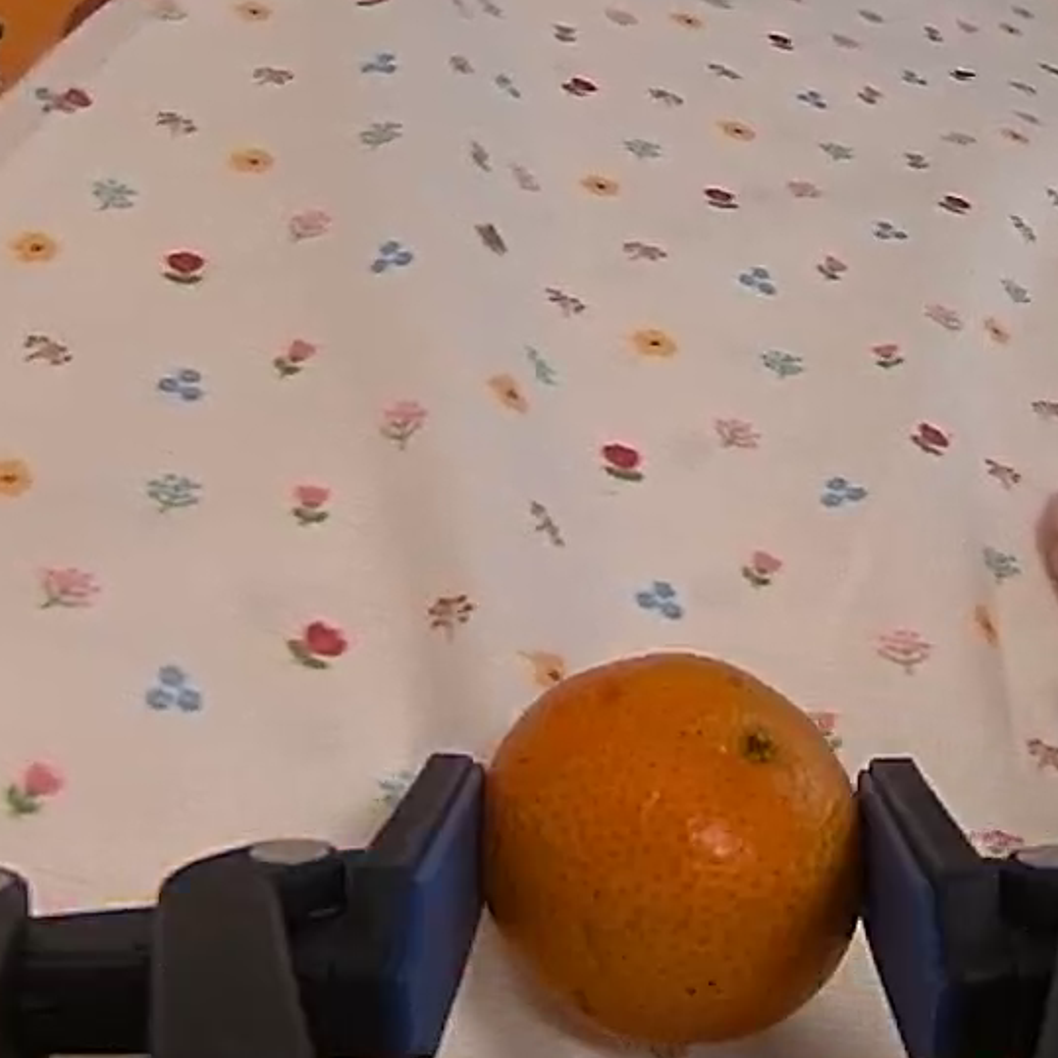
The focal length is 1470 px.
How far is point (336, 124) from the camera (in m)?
0.261
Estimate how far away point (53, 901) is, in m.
0.151
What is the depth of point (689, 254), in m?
0.283
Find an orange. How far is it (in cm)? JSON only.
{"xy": [676, 845], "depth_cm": 13.2}
